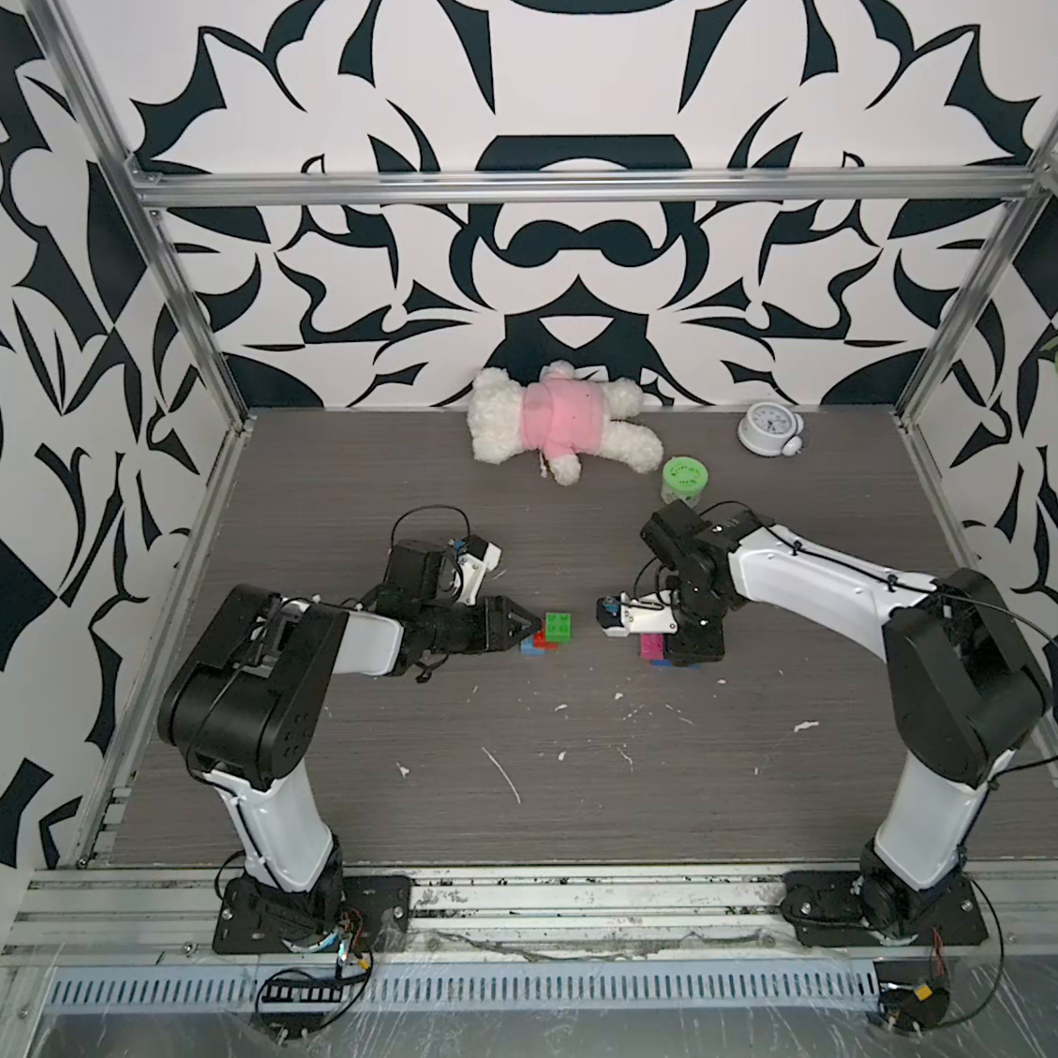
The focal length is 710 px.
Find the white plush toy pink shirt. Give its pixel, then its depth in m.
(559, 419), 1.098 m
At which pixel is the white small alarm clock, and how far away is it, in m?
(771, 428), 1.160 m
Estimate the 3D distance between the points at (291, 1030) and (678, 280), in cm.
103.6
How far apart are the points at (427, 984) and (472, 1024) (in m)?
0.057
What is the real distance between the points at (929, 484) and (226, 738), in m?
1.127
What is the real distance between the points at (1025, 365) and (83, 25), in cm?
126.4
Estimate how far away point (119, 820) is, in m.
0.820
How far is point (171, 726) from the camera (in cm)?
49.7
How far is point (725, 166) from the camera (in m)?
0.950
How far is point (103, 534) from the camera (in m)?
0.921
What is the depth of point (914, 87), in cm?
87.0
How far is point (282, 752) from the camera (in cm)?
49.4
